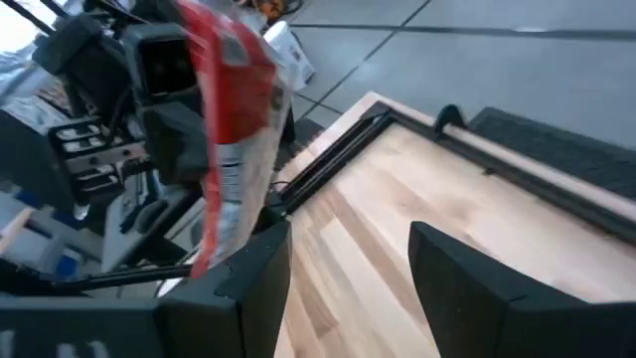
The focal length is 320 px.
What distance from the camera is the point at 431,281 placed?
0.092 m

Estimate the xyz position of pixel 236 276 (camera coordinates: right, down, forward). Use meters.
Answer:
(-0.018, 0.020, 0.068)

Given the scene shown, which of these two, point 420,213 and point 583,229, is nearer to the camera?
point 583,229

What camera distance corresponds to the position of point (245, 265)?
73 mm

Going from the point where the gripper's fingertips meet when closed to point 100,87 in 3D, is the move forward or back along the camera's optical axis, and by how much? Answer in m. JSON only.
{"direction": "forward", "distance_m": 0.174}

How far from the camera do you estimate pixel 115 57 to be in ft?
0.931

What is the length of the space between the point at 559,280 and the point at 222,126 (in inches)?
15.01

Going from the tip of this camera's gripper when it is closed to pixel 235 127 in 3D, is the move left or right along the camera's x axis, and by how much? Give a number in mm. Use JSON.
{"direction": "left", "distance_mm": 47}

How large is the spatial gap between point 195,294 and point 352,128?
0.746 meters

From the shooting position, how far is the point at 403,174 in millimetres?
597

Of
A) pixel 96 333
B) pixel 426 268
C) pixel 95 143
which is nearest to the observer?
pixel 96 333

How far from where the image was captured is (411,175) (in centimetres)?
58.3

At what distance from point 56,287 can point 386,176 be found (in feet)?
2.167

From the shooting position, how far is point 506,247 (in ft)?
1.304

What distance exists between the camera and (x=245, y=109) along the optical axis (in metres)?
0.133

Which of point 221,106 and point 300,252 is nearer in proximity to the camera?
point 221,106

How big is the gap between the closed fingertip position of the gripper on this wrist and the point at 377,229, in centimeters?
45.0

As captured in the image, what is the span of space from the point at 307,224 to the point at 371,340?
288 millimetres

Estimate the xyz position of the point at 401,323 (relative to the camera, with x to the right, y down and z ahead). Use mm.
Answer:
(101, 181, 409)

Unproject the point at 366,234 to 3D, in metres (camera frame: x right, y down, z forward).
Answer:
(0.075, 0.091, 0.554)

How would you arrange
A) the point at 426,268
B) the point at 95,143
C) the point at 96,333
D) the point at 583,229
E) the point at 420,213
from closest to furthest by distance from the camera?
the point at 96,333 < the point at 426,268 < the point at 95,143 < the point at 583,229 < the point at 420,213

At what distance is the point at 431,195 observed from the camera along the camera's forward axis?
1.720 feet

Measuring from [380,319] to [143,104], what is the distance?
374 mm

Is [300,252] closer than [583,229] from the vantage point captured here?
No

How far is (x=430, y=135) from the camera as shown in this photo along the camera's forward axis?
0.629m

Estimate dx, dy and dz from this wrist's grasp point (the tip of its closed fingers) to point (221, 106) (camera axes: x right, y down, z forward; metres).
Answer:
(-0.050, -0.047, 0.018)

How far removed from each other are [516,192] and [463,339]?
0.433 meters
